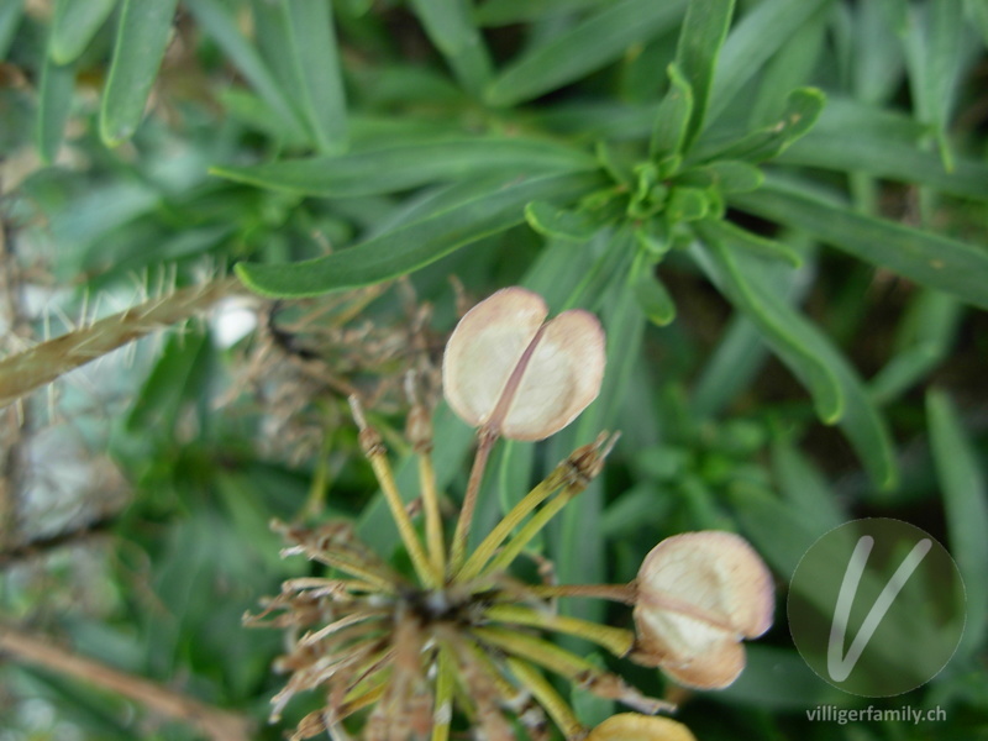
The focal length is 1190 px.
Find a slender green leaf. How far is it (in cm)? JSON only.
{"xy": [411, 164], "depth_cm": 6.9}
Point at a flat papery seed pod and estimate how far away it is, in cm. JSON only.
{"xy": [523, 366], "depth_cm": 5.3}
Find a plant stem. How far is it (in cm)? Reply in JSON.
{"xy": [394, 495], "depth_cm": 5.3}
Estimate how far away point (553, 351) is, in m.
0.053
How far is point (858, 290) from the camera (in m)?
0.090
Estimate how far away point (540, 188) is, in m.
0.065
